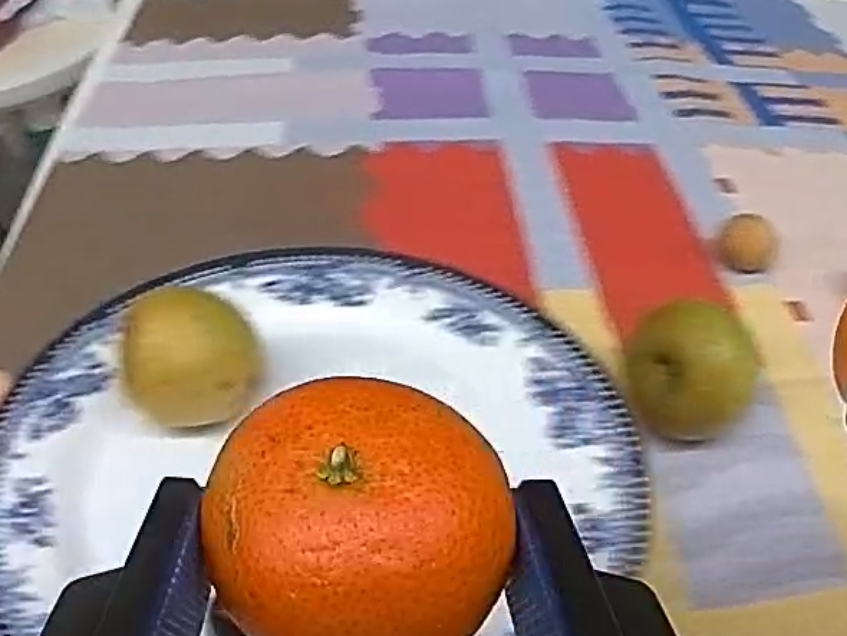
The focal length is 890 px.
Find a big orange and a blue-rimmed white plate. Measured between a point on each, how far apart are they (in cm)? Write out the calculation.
Big orange: at (353, 517), depth ≈ 9.9 cm
Blue-rimmed white plate: at (66, 471), depth ≈ 27.5 cm
Offset in the image plane ≈ 10.2 cm
Depth offset = 27.5 − 9.9 = 17.6 cm
Distance = √(offset in the image plane² + depth offset²) = √(10.2² + 17.6²) = 20.3 cm
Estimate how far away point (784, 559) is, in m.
0.251
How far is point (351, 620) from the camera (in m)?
0.097
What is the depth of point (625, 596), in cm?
9.4
